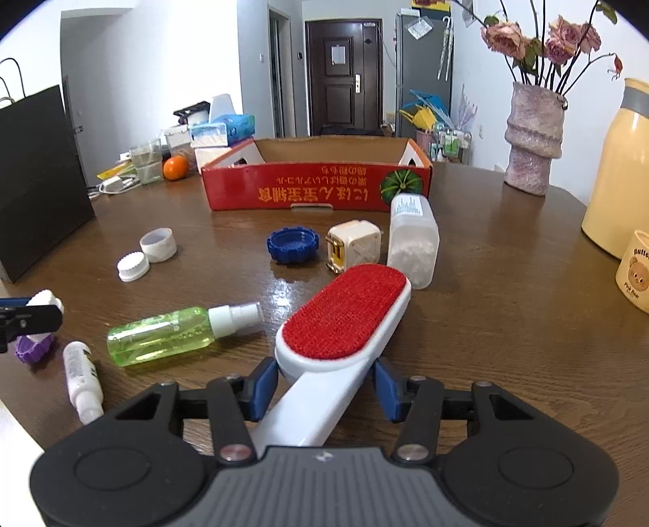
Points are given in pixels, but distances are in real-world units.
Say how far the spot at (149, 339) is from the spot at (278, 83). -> ~4.007 metres.
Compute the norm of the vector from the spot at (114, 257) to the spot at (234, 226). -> ~0.184 metres.
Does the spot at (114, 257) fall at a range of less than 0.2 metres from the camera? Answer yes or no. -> No.
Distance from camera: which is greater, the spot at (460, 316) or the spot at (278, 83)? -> The spot at (278, 83).
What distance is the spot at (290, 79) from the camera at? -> ~3.434 metres.
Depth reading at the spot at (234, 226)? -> ~0.391 metres.
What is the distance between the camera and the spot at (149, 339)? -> ~0.199 metres.
